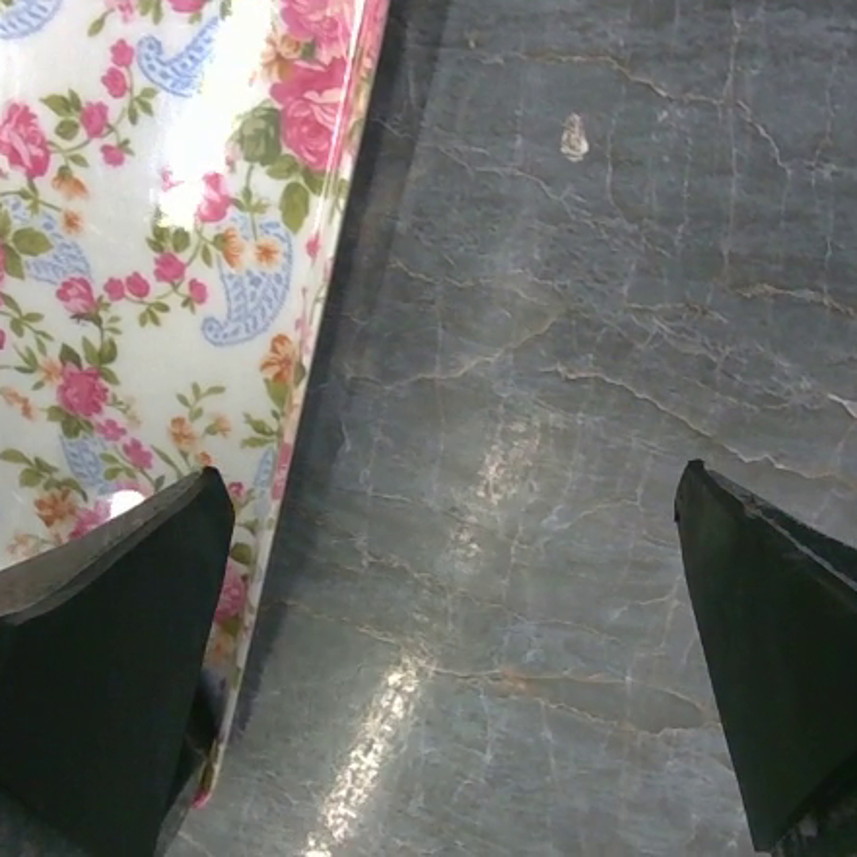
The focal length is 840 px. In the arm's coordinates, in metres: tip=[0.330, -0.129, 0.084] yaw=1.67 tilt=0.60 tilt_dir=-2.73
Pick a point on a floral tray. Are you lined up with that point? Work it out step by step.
Floral tray: pixel (2, 127)
Where the gripper would land if lowered vertically: (517, 367)
Gap right in the image: about -0.143 m
Gap up in the image: about 0.060 m
Image right, in the arm's axes = (cos(yaw), sin(yaw)) = (cos(1.67), sin(1.67)) = (-0.099, 0.995)
Image up, in the arm's axes = (-sin(yaw), cos(yaw)) = (-0.995, -0.099)
Move = gap right * image right + gap up * image up = -0.143 * (-0.099, 0.995) + 0.060 * (-0.995, -0.099) = (-0.046, -0.148) m
Target = tip + move = (0.330, -0.129) + (-0.046, -0.148) = (0.284, -0.277) m
Length of the move = sqrt((-0.046)^2 + (-0.148)^2) = 0.155 m
Lined up (within 0.02 m)? 0.155 >= 0.02, so no
